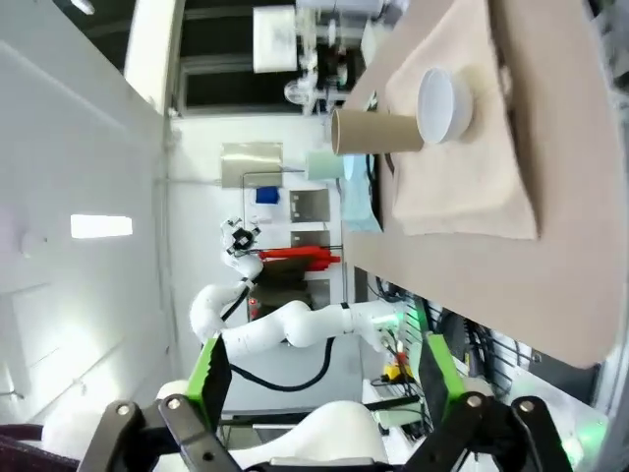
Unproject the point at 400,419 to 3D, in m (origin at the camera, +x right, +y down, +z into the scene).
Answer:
(0.224, 0.464, 0.847)

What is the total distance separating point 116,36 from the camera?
12.584ft

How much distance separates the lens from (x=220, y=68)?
445.3cm

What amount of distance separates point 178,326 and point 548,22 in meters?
5.059

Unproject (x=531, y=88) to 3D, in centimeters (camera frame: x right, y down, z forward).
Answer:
(24.2, -17.3, 32.4)

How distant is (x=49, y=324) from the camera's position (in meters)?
2.008

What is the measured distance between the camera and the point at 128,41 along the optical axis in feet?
12.730

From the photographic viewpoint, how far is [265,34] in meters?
3.090

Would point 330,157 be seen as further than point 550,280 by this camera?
Yes

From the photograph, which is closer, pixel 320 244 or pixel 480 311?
pixel 480 311

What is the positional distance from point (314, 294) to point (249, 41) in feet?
12.032

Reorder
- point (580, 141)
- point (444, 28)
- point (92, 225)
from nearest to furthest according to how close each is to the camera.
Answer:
point (580, 141), point (444, 28), point (92, 225)

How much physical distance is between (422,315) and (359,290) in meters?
3.814

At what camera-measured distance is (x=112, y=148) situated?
296.3cm

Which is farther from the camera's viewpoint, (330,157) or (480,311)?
(330,157)

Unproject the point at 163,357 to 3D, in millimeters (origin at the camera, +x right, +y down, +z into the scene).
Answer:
(-1901, 1427, 4042)

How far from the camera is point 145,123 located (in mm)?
3649

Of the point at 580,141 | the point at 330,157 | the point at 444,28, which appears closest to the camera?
the point at 580,141

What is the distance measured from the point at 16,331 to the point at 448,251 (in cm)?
241.5

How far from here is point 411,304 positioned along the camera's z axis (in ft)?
3.590

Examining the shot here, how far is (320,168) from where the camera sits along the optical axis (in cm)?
107.6

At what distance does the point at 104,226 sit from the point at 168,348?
6.636ft

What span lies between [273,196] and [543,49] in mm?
4512
